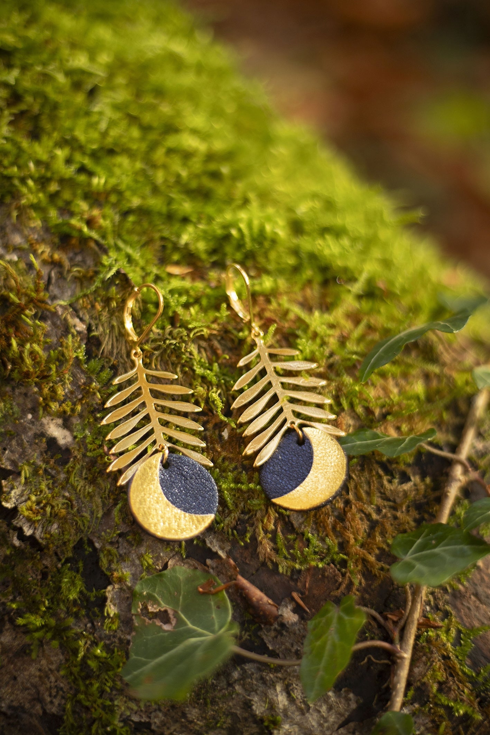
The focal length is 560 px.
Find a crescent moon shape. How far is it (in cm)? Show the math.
Pixel: (173, 498)
Opposite edges: (131, 481), (214, 514)
Size in the image = √((214 - 131)² + (514 - 481)²) = 89 px
Real size ≈ 1.9 cm
Distance from the camera = focal length · real size / size in the image = 560 · 1.9 / 89 = 12.0 cm
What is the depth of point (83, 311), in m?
0.139
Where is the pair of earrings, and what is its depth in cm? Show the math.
Pixel: (273, 428)
Opposite edges: (108, 437), (337, 428)
Size in the image = √((337 - 108)² + (437 - 428)²) = 229 px
Real size ≈ 5.2 cm
Distance from the camera = focal length · real size / size in the image = 560 · 5.2 / 229 = 12.7 cm
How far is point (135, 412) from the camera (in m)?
0.132
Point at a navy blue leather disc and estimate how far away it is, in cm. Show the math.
Pixel: (286, 466)
Opposite edges: (267, 496), (305, 436)
Size in the image = √((305 - 267)² + (496 - 436)²) = 71 px
Real size ≈ 1.6 cm
Distance from the camera = focal length · real size / size in the image = 560 · 1.6 / 71 = 12.6 cm
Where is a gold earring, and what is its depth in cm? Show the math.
Pixel: (160, 470)
Opposite edges: (129, 296), (180, 539)
Size in the image = √((180 - 129)² + (539 - 296)²) = 248 px
Real size ≈ 5.5 cm
Distance from the camera = focal length · real size / size in the image = 560 · 5.5 / 248 = 12.4 cm
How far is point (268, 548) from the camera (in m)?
0.122
